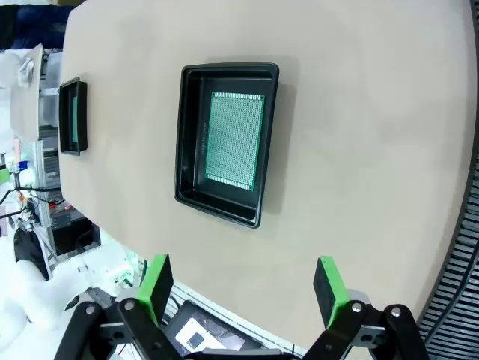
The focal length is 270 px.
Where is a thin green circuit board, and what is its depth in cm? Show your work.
Location: (235, 112)
Endpoints: (229, 184), (238, 93)
Size in pixels = √((238 − 229)² + (184 − 93)²) = 91 px
Actual size ≈ 12.1 cm
Distance from the camera = focal length × actual size ÷ size in pixels = 270 × 12.1 ÷ 91 = 35.9 cm
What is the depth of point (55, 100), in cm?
146.6
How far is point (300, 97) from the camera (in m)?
0.283
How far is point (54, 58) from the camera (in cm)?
146.3
